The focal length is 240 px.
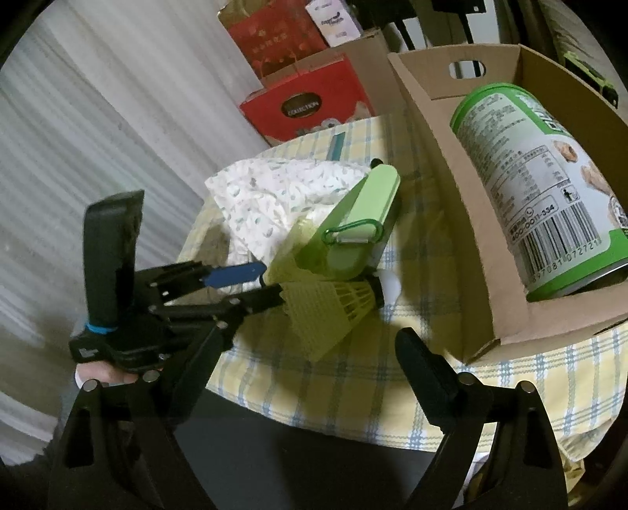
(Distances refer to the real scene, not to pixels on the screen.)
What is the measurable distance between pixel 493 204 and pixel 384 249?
0.350 feet

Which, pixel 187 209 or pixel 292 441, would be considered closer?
pixel 292 441

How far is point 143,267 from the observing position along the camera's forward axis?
1.638 feet

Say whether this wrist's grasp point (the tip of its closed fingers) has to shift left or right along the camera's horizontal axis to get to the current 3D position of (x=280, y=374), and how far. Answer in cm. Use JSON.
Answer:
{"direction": "left", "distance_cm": 2.4}

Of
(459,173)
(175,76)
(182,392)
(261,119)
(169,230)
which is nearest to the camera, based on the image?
(182,392)

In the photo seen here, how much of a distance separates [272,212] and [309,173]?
5.6 centimetres

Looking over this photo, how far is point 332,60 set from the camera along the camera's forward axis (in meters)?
0.444

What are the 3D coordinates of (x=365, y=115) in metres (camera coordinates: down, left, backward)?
(-0.380, -0.152, -0.539)

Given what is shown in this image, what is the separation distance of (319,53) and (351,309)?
658mm

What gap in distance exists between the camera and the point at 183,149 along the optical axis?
41.1cm

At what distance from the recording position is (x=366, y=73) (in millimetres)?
488

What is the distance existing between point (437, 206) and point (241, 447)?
11.03 inches

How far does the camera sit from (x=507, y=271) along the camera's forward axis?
0.063 m

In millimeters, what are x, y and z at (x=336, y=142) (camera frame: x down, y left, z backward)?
(-168, -41, -315)

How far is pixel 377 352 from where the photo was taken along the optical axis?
0.159 m

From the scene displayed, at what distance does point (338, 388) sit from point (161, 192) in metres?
0.509

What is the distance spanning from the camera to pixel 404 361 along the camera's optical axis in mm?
95

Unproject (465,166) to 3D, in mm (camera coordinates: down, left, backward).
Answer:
(-46, -77, -93)

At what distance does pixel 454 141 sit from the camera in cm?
10.3

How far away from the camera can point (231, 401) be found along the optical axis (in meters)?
0.191

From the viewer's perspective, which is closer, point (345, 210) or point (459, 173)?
point (459, 173)

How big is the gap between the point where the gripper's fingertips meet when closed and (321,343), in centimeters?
2.9

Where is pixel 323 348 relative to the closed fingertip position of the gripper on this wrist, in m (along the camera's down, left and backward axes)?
(0.021, -0.009, -0.022)

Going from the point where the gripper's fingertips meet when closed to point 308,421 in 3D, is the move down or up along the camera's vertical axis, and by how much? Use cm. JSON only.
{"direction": "down", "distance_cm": 8.4}

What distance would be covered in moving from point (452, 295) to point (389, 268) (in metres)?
0.057

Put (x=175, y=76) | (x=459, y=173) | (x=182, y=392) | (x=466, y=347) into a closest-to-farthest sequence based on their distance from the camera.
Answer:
(x=182, y=392), (x=459, y=173), (x=466, y=347), (x=175, y=76)

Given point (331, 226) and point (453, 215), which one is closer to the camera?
point (453, 215)
